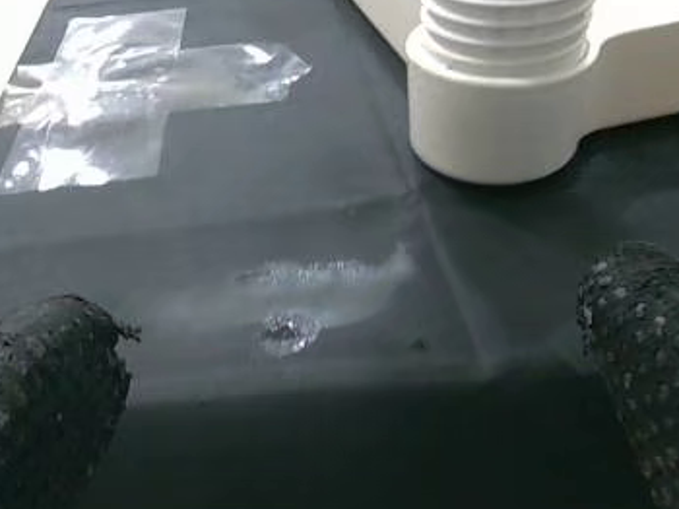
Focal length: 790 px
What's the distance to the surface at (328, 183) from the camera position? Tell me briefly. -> Around 237 mm.
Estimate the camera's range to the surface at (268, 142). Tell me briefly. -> Approximately 259 mm.
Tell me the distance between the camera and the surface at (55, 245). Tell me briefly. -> The camera is 222 mm from the surface at (55, 245).
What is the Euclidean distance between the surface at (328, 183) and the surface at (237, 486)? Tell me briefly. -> Estimated: 98 mm.
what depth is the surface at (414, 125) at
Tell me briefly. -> The surface at (414, 125) sits about 238 mm away.
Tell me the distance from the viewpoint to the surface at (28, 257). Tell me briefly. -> Roughly 219 mm.
